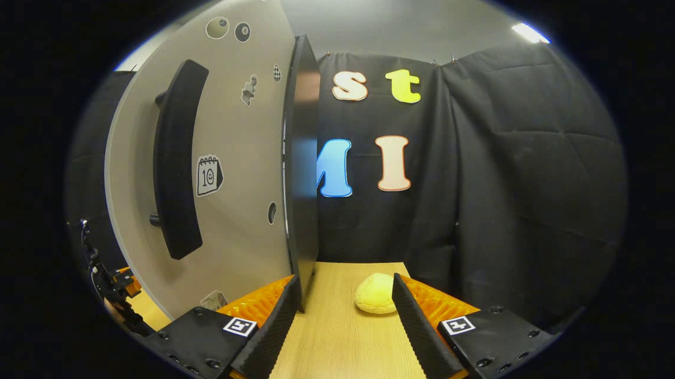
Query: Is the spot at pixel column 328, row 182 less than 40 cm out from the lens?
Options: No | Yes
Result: No
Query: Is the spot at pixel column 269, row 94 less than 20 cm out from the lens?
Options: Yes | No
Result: No
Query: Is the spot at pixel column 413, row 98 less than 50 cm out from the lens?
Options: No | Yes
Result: No
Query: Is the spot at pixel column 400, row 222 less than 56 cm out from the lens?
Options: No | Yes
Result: No
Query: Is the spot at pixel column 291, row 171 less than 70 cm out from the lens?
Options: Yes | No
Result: Yes
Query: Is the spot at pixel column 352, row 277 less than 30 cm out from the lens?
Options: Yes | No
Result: No
